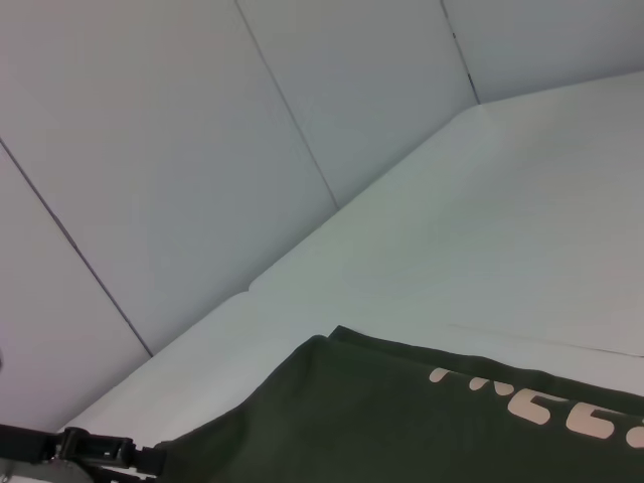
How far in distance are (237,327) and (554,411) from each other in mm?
464

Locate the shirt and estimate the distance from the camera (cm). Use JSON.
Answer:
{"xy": [403, 424], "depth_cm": 48.1}

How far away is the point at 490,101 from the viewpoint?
3.804 feet

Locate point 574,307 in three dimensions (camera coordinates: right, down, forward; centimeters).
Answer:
(20.5, 5.3, 51.2)

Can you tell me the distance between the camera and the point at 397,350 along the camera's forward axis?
0.57m

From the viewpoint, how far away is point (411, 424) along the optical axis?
477 mm

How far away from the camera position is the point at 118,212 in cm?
82.6

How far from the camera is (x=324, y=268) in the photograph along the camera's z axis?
83.4cm

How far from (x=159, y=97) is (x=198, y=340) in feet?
1.11

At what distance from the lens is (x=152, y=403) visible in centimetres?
72.2

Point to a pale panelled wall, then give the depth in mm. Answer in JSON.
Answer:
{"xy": [200, 151], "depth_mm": 887}

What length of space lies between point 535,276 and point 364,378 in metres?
0.19

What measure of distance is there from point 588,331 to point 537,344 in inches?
1.53

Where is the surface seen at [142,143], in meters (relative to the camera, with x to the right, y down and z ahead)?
(-0.253, -0.137, 0.836)

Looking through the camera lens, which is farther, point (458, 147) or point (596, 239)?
point (458, 147)

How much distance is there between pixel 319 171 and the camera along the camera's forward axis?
101.4 cm

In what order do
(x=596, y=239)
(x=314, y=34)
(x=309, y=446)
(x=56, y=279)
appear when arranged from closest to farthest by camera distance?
(x=309, y=446)
(x=596, y=239)
(x=56, y=279)
(x=314, y=34)

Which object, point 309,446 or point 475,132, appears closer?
point 309,446

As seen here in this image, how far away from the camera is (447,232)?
750mm
